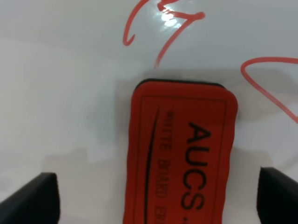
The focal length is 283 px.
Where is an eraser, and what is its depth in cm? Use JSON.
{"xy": [184, 159], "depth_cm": 16.1}
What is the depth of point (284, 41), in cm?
17.1
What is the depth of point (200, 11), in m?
0.167
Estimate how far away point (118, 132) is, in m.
0.182
